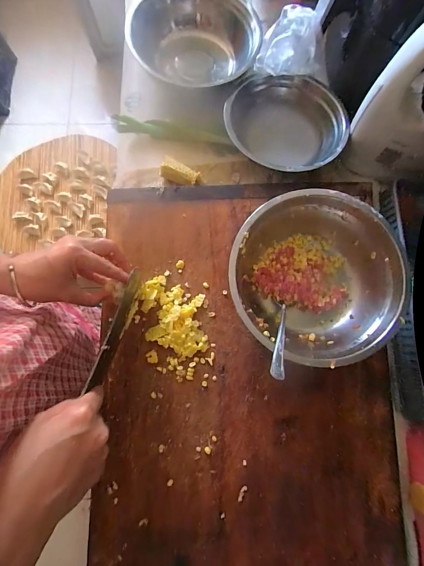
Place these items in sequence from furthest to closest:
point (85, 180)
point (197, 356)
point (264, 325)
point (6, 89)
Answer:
point (6, 89) → point (85, 180) → point (197, 356) → point (264, 325)

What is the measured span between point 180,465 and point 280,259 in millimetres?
296

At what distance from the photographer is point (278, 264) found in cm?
38.8

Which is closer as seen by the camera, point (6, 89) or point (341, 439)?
point (341, 439)

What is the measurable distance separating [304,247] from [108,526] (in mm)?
434

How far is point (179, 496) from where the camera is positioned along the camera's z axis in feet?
1.151

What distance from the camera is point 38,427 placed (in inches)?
8.97

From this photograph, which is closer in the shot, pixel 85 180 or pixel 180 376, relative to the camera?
pixel 180 376

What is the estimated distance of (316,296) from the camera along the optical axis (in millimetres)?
376

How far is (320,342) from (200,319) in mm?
159

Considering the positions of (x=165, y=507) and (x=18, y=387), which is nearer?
(x=18, y=387)

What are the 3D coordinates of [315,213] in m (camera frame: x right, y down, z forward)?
(0.138, -0.092, 0.381)

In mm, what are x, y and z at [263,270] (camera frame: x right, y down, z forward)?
(70, -17, 384)

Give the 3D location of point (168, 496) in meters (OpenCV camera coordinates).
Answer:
(-0.055, 0.265, 0.353)

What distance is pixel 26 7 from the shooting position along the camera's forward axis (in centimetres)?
146.6

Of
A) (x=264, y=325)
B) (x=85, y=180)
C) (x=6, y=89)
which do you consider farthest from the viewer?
(x=6, y=89)

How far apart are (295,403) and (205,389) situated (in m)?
0.121

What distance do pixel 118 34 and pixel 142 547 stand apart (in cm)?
214.3

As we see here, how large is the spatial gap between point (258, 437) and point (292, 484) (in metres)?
0.066

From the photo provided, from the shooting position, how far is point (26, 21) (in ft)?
4.940

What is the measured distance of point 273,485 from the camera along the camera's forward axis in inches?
13.89

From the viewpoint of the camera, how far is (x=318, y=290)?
37.6cm

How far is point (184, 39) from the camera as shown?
1.645 feet
